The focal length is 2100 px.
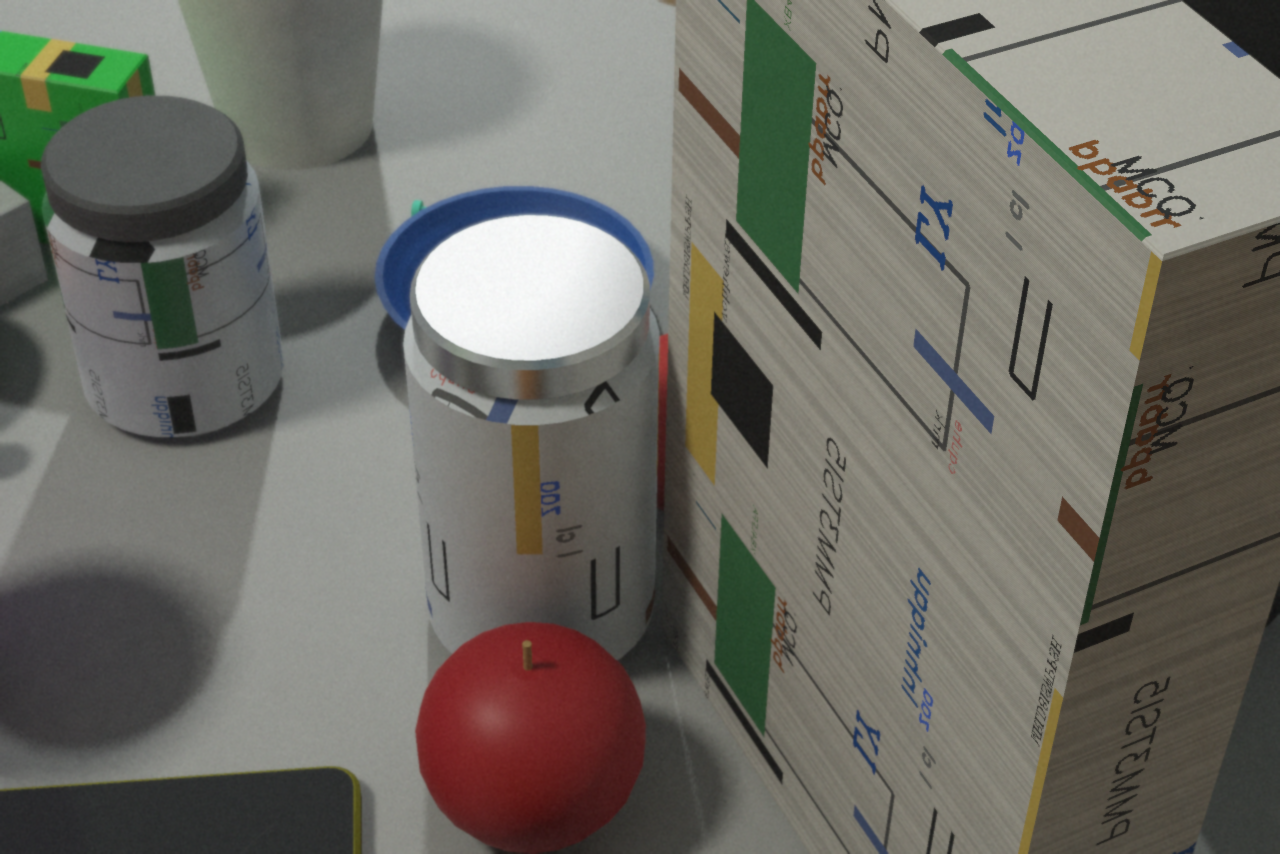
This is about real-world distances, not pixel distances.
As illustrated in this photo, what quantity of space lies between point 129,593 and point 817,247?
0.312 metres

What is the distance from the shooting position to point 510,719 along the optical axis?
59.1cm

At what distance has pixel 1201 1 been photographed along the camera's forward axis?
1.785 ft

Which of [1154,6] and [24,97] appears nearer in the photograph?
[1154,6]

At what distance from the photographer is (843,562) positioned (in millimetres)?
541

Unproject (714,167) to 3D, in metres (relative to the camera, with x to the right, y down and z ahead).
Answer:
(0.019, -0.067, 0.540)

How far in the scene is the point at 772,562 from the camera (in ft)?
1.922

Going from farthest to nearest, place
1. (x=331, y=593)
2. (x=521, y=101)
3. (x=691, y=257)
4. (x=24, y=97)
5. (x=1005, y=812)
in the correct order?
(x=521, y=101) → (x=24, y=97) → (x=331, y=593) → (x=691, y=257) → (x=1005, y=812)

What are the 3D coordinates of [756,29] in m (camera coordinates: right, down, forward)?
(0.027, -0.093, 0.494)

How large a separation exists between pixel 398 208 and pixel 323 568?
201 mm

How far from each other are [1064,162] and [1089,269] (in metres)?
0.021

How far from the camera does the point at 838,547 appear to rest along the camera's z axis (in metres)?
0.541

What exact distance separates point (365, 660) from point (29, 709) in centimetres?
10.7

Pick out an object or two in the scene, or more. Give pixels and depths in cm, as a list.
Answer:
- jar [535, 431]: 59.4 cm

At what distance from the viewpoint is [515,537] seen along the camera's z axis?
62.4 centimetres

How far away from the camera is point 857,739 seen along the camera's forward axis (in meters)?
0.568

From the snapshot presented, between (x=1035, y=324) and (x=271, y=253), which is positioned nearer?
(x=1035, y=324)

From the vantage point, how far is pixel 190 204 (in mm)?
693
